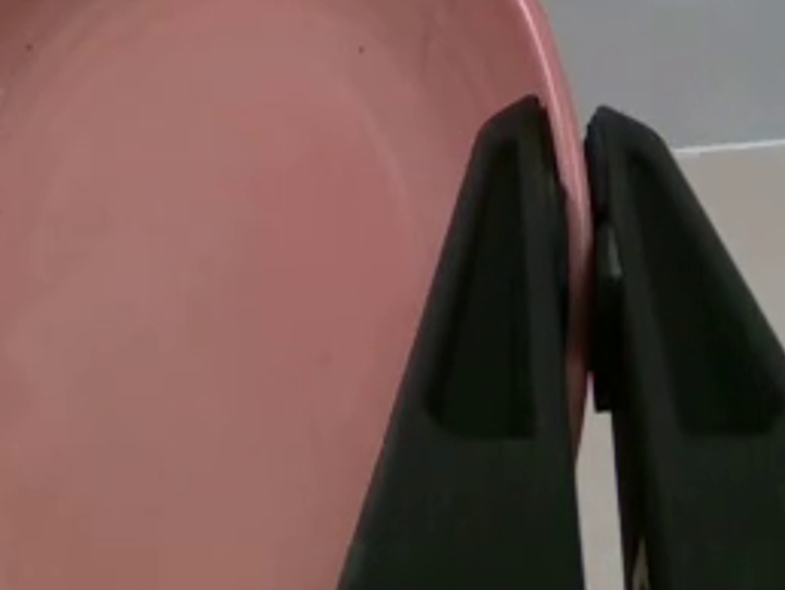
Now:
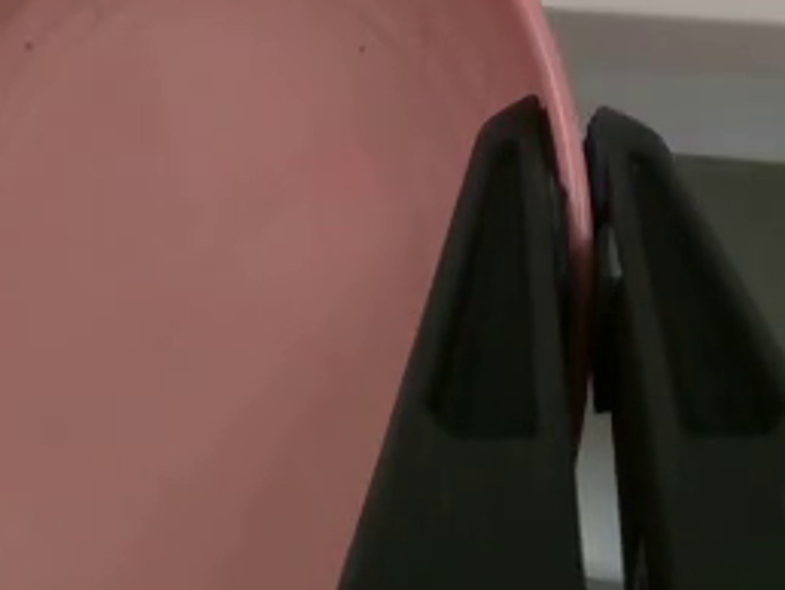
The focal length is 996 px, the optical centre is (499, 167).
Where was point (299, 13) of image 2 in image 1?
moved
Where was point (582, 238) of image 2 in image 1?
on the gripper
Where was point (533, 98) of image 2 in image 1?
on the gripper
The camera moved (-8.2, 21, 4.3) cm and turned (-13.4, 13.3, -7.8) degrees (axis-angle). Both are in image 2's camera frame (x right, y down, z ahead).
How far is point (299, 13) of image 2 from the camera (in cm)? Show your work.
Same point in image 1: it moved, so can't triangulate
Depth ≈ 15.5 cm
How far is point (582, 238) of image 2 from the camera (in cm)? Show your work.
Same point in image 1: it moves with the camera, so can't triangulate
Depth ≈ 9.9 cm
